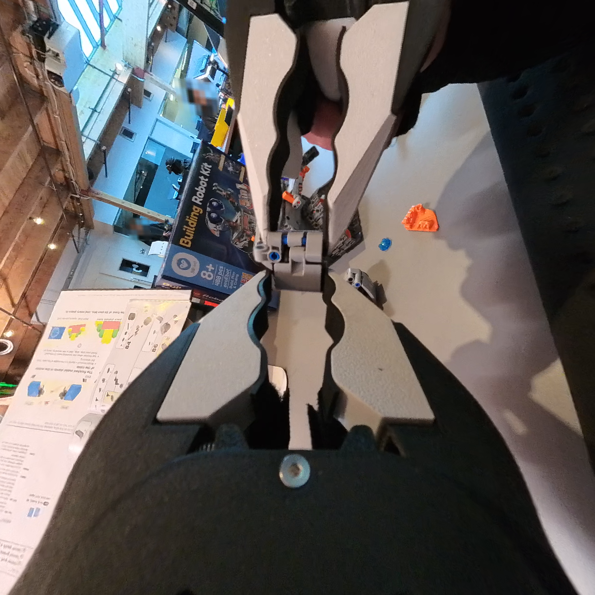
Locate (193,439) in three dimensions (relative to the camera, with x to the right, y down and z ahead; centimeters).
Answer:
(-2.4, 3.3, 5.8)

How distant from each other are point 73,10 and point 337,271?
692.7 centimetres

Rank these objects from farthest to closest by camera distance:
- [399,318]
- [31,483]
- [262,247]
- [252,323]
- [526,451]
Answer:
[31,483], [399,318], [526,451], [262,247], [252,323]

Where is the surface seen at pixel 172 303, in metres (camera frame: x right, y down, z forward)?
(-0.209, 0.010, 0.419)

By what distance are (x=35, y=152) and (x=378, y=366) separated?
6.665 meters

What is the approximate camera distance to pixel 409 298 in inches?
10.49

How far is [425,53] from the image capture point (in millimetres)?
100

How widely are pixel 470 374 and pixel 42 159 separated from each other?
6.860m

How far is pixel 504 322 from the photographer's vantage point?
19.2 cm

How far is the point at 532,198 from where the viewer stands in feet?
0.586

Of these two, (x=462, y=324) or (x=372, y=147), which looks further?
(x=462, y=324)

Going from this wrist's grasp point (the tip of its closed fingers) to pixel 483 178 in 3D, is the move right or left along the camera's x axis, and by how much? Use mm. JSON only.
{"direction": "right", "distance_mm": 174}

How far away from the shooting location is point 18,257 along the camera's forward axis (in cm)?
488.1

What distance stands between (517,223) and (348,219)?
17.4cm

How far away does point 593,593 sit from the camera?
0.129m

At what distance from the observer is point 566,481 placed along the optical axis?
0.481 feet

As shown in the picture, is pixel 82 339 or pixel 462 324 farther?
pixel 82 339

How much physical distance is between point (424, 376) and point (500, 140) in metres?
0.247

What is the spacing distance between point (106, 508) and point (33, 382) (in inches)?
21.99

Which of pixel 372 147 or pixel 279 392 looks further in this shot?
pixel 279 392

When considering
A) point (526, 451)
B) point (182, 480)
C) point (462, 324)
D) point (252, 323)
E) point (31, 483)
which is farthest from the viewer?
point (31, 483)

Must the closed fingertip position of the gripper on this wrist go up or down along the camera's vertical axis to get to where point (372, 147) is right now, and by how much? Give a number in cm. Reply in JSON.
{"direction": "up", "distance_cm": 5.0}

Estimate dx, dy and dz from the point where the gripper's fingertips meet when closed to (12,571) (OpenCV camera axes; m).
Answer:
(-0.361, 0.363, 0.164)

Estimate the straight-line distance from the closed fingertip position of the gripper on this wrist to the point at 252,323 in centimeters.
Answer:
6.5

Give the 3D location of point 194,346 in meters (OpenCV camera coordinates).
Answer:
(-0.034, 0.016, 0.083)

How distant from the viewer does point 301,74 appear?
118 millimetres

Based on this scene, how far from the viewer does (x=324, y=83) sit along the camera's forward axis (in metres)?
0.139
